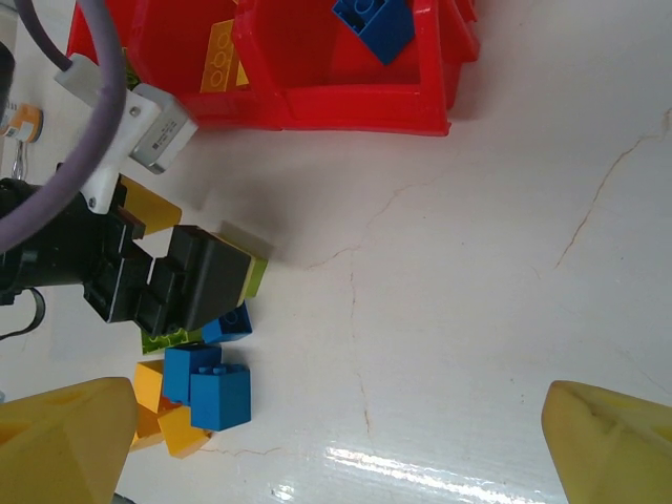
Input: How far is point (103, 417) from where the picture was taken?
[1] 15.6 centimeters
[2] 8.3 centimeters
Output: 2
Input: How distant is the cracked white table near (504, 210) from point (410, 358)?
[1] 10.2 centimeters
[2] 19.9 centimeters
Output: 1
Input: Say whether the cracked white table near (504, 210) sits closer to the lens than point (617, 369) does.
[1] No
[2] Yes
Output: 1
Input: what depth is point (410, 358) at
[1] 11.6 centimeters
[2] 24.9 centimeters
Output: 2
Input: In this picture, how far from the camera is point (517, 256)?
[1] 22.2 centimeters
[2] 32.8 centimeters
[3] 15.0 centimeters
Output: 1
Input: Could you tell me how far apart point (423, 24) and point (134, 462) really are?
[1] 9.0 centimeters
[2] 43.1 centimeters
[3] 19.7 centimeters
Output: 2
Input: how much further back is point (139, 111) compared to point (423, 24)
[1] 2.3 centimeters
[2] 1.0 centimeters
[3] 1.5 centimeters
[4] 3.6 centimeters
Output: 4
